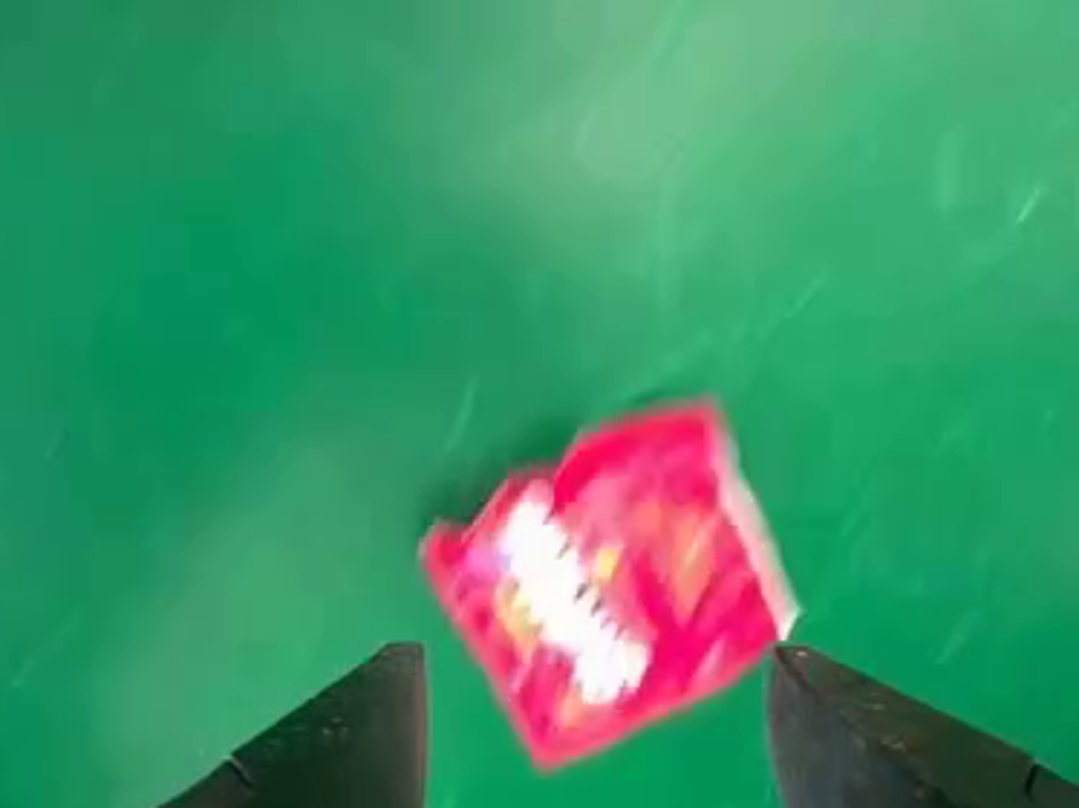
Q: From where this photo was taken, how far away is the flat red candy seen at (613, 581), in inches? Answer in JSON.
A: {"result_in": 8.5}
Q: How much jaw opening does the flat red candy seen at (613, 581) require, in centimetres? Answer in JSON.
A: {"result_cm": 7.7}
